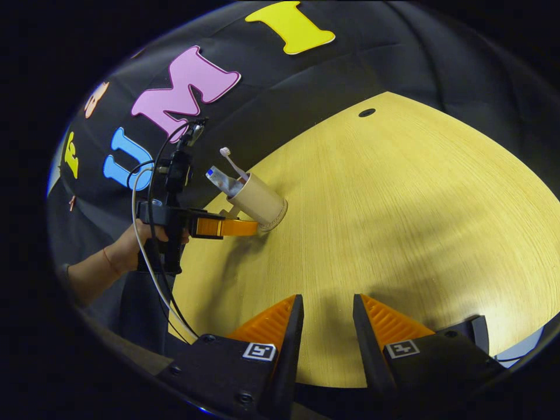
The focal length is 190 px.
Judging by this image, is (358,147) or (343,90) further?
(343,90)

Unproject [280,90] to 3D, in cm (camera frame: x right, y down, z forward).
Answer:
(-2.3, -41.3, 46.4)

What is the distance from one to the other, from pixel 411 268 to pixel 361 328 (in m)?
0.102

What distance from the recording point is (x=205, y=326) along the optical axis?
13.99 inches

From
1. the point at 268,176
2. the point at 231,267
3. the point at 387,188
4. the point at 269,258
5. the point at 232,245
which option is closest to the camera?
the point at 387,188

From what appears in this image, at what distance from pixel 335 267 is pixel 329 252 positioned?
2.7cm

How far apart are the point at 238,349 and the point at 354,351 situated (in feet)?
0.470

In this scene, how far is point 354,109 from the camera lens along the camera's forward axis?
0.467m

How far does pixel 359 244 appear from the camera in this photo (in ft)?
0.701

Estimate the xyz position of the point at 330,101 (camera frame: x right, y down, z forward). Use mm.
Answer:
(139, -395, 489)

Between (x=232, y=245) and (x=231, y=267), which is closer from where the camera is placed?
(x=231, y=267)

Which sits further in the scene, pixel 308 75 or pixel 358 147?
pixel 308 75

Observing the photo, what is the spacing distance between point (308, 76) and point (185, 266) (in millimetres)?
895

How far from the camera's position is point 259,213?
0.372 meters

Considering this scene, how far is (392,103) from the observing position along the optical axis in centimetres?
34.8

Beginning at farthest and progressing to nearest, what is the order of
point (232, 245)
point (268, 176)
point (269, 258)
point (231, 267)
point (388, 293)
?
1. point (268, 176)
2. point (232, 245)
3. point (231, 267)
4. point (269, 258)
5. point (388, 293)

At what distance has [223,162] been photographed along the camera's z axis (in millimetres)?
702

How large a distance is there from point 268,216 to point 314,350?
285 millimetres

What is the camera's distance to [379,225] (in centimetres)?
20.7

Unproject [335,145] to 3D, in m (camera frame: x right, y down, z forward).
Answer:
(0.125, -0.176, 0.408)

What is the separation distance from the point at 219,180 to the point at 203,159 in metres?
0.413

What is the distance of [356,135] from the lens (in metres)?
0.371

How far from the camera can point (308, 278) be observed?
9.43 inches
